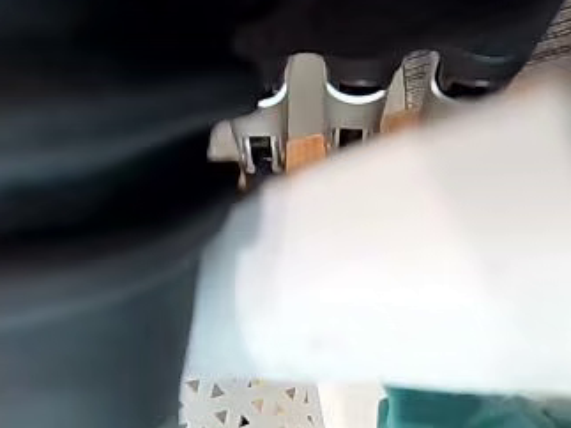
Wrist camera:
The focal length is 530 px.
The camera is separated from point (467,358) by 6.6 cm.
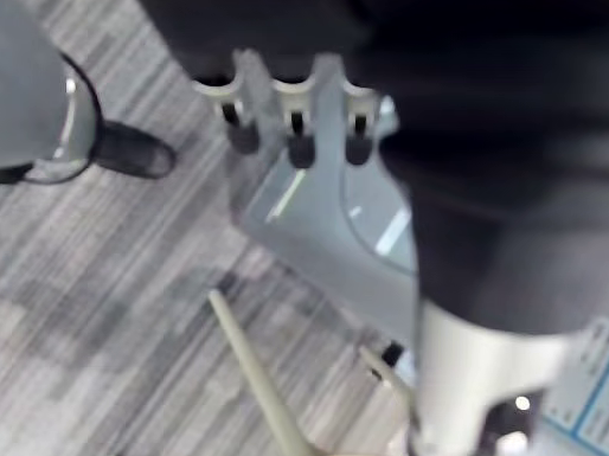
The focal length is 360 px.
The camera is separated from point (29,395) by 57.0 cm.
